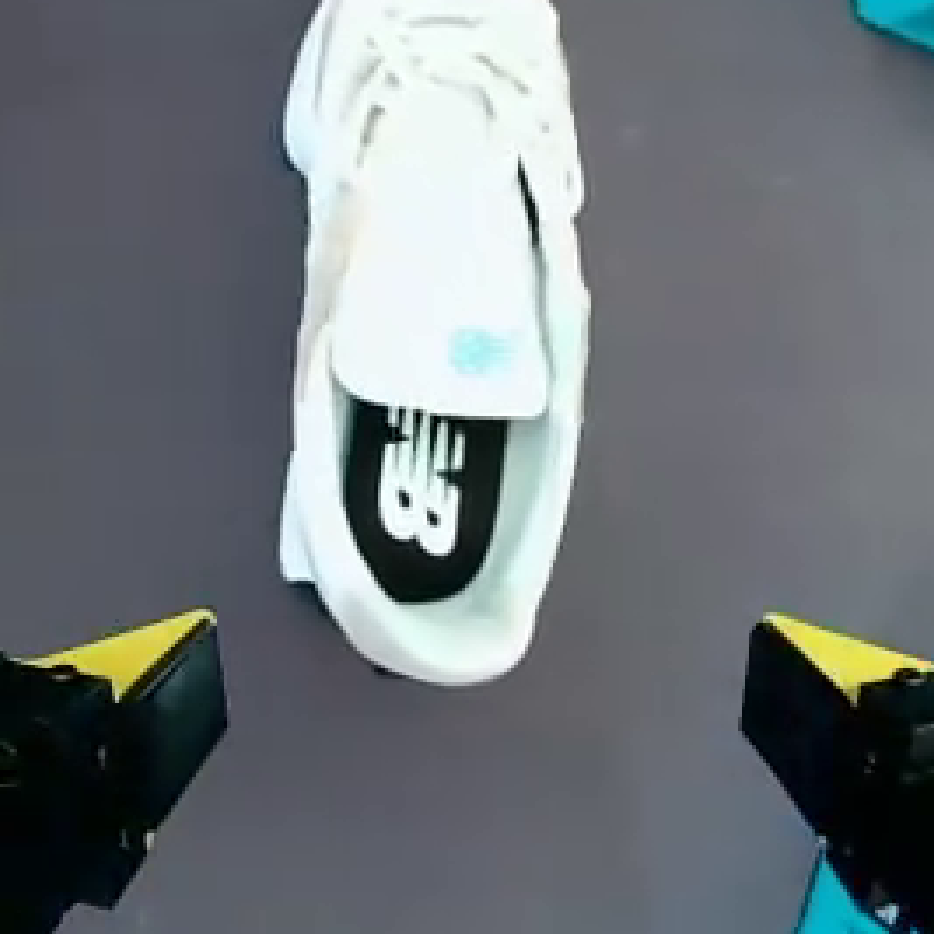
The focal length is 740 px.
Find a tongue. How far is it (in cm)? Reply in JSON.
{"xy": [435, 320], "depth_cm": 20.1}
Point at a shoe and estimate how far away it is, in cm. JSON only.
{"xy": [428, 103], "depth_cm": 20.9}
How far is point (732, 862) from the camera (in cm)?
34.8
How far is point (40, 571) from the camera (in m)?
0.259
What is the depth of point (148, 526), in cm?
27.2
